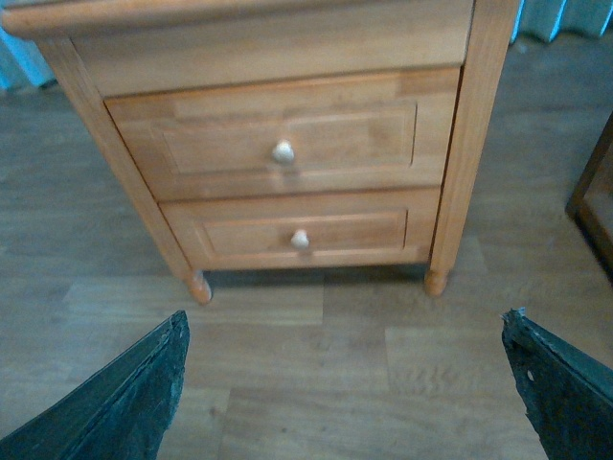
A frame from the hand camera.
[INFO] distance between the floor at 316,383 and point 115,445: 541 mm
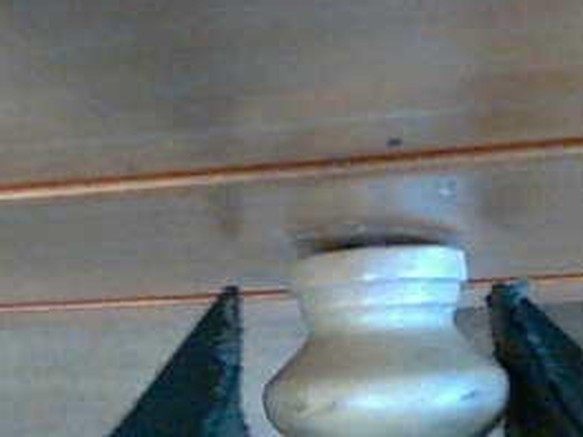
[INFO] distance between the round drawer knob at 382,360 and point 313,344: 8 mm
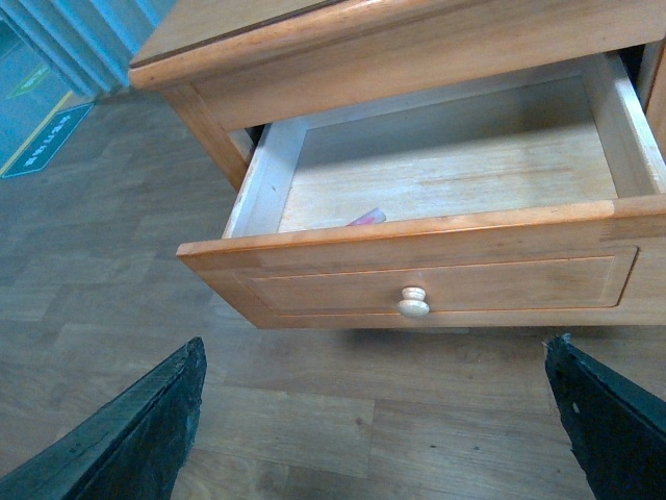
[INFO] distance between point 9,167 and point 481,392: 2014 mm
